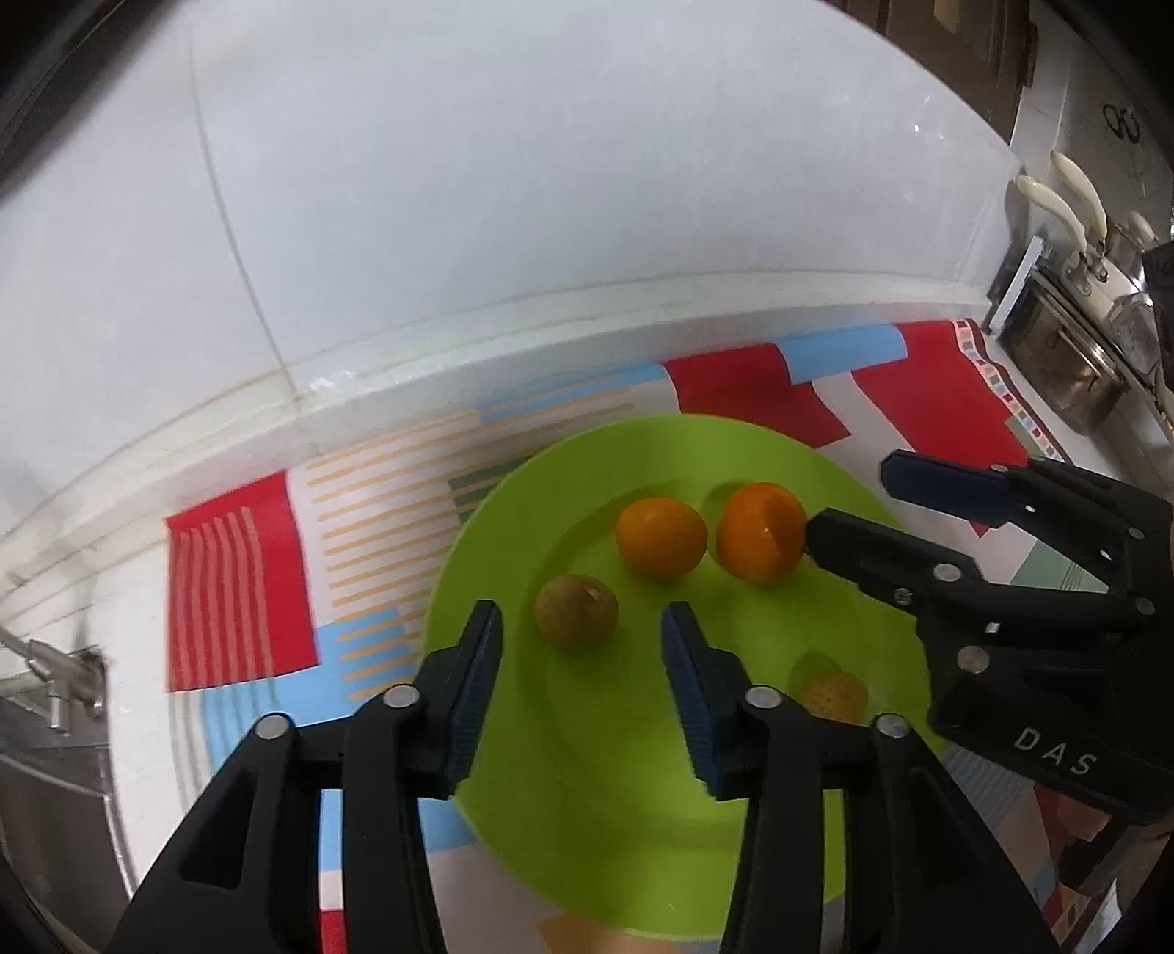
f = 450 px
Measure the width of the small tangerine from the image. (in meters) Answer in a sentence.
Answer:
I'd estimate 0.035 m.
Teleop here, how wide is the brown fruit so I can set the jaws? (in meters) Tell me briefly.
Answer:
Something like 0.029 m.
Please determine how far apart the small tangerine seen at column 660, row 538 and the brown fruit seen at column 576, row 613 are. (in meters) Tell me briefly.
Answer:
Somewhere around 0.042 m.
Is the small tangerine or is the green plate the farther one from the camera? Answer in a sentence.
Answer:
The more distant is the small tangerine.
